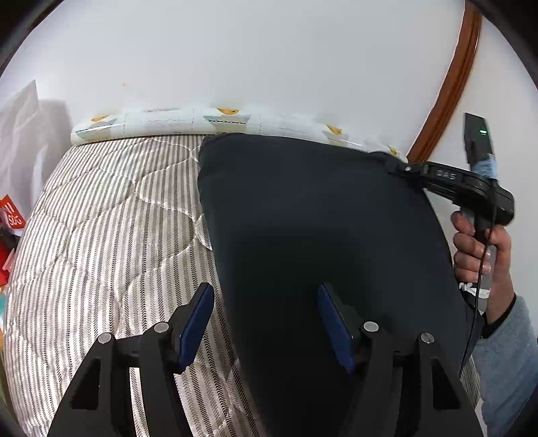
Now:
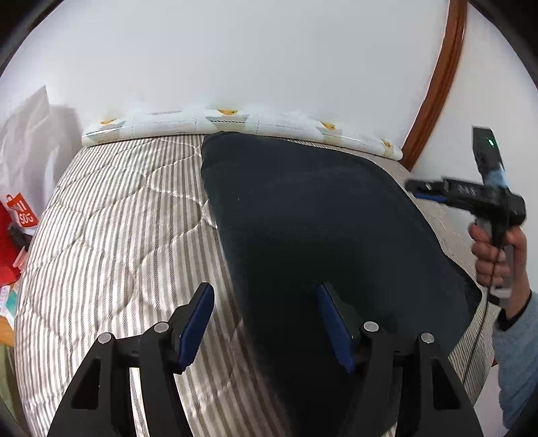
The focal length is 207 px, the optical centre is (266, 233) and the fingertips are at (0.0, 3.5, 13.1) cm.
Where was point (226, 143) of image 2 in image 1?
[227, 146]
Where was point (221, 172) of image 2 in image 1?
[218, 176]
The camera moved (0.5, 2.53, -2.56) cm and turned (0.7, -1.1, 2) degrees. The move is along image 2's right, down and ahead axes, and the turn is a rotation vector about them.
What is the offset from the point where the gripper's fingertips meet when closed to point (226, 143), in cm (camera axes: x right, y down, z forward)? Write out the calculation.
Same point in image 1: (227, 146)
Lens distortion: too large to triangulate
Depth: about 23.8 cm
Right of the camera: about -4.9 cm
Down from the camera: about -11.2 cm
From the fingertips = (right, down, depth) - fingertips = (-4.9, -11.2, 23.8) - (0.0, 3.5, 13.1) = (-4.9, -14.7, 10.7) cm
Between the fingers? no
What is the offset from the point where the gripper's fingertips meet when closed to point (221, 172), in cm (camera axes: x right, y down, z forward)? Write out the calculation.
Same point in image 1: (218, 176)
Lens distortion: too large to triangulate
Depth: about 20.1 cm
Right of the camera: about -4.5 cm
Down from the camera: about -6.2 cm
From the fingertips = (right, down, depth) - fingertips = (-4.5, -6.2, 20.1) - (0.0, 3.5, 13.1) = (-4.5, -9.7, 7.0) cm
Between the fingers? no
